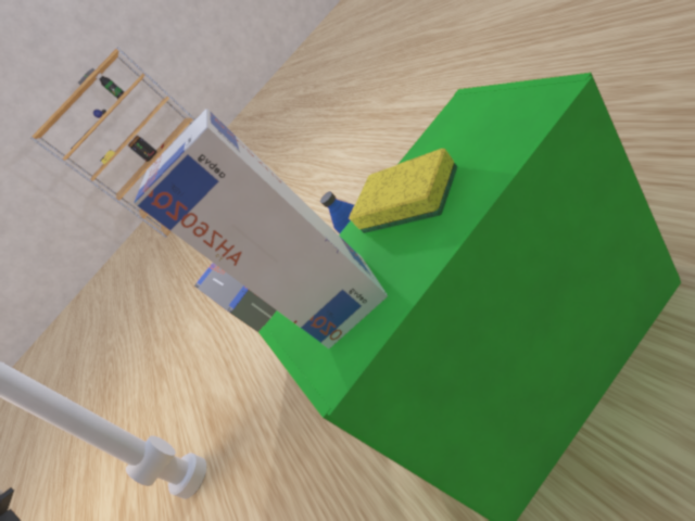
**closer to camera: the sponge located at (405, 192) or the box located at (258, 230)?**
box

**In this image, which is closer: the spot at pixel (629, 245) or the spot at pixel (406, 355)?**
spot at pixel (406, 355)

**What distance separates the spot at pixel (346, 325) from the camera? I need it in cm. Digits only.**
37.2

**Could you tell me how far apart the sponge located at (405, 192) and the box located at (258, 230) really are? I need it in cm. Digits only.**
15.2

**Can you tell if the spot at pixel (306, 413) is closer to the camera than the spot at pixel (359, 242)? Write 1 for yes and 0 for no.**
0

